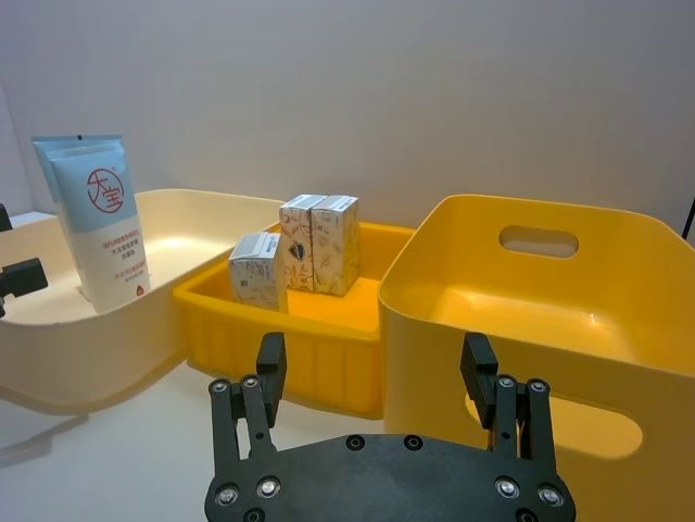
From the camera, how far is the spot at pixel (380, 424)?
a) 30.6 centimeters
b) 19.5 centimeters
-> a
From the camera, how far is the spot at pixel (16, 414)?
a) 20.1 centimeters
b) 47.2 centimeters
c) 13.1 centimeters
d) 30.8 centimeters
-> d
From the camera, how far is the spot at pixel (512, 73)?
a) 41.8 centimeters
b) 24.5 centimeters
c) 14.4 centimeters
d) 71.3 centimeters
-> a
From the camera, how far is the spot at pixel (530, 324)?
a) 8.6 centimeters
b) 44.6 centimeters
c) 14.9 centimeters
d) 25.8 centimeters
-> b
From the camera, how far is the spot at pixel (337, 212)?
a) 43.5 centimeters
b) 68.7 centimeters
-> a
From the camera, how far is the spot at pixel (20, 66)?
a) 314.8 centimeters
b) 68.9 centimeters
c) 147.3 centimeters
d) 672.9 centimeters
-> b
